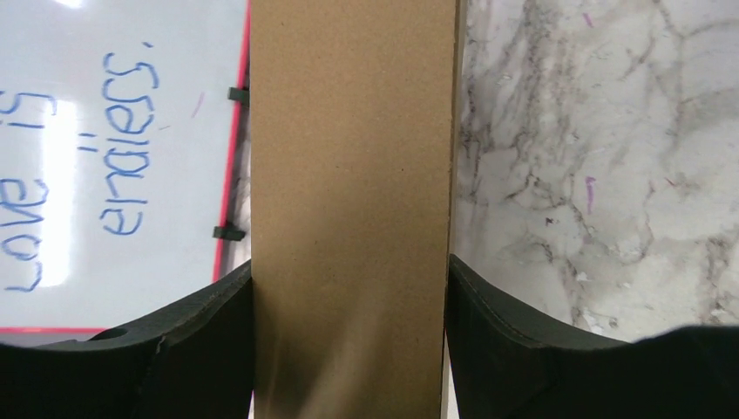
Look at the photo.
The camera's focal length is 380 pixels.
Question: Which one's nearer, the point at column 220, row 19 or the point at column 434, row 195?
Answer: The point at column 434, row 195.

Question: From where this photo was taken, how far away is the point at column 383, row 99?
Answer: 10.0 centimeters.

Question: Which is closer to the camera if you compare the point at column 38, row 75 and the point at column 252, row 192?
Answer: The point at column 252, row 192.

Question: what is distance between the point at column 220, row 19 and the point at column 383, row 99
Answer: 35.7 centimeters.

Question: The point at column 333, row 65 and the point at column 38, row 75: distance?
Answer: 39.0 centimeters.

Question: Range to the point at column 333, row 65?
Answer: 10.2 centimeters.

